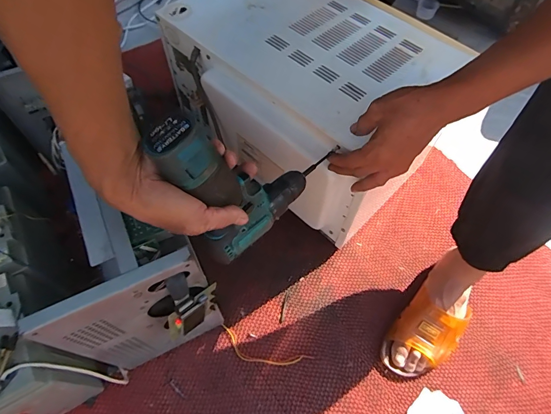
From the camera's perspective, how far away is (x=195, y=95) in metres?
0.734

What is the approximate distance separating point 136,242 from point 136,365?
1.044 feet

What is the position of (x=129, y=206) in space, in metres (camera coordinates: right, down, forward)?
(-0.129, -0.001, 0.317)

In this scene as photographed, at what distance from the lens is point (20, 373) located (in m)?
0.434

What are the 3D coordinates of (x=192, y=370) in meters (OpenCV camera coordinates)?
(-0.148, 0.289, 0.630)

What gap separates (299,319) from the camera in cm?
68.1

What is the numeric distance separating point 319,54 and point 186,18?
0.261 meters

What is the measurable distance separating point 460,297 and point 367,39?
48.9cm

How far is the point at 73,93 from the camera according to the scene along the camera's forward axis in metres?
0.250

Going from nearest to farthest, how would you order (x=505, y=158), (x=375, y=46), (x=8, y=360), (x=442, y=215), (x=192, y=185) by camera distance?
(x=192, y=185) < (x=8, y=360) < (x=505, y=158) < (x=375, y=46) < (x=442, y=215)

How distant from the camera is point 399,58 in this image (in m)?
0.605

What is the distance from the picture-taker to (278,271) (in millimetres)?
719

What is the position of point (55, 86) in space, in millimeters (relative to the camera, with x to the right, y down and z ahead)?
(-151, -82, 244)

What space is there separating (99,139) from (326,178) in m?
0.345

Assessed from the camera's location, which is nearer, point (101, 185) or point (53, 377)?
point (101, 185)

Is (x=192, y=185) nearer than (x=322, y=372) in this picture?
Yes

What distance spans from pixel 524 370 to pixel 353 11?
72.9cm

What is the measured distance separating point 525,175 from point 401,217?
0.369 metres

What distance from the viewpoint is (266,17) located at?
657 millimetres

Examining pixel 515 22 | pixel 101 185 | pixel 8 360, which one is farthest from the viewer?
pixel 515 22

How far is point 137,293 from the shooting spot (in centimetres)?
39.2

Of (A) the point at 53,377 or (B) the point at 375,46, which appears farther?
(B) the point at 375,46

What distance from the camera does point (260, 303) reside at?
693 millimetres
